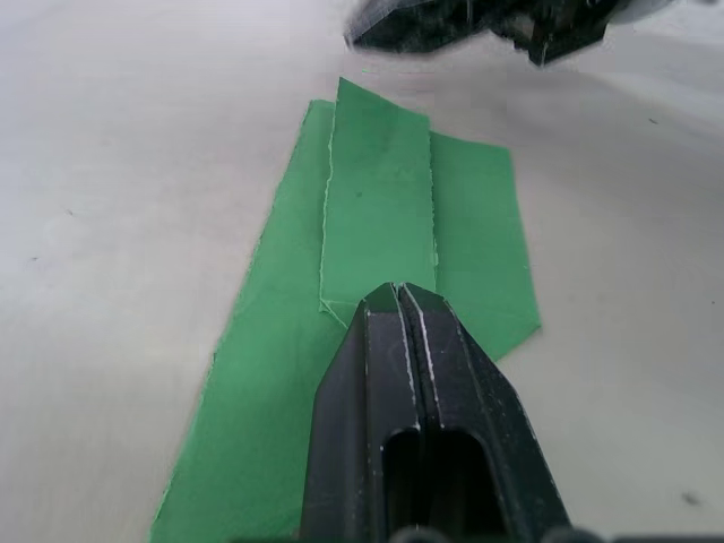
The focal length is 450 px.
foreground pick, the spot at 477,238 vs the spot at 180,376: the spot at 180,376
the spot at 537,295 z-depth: 11.8 centimetres
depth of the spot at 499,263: 12.3 centimetres
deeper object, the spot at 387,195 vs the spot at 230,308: the spot at 387,195
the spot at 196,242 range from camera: 11.6 centimetres
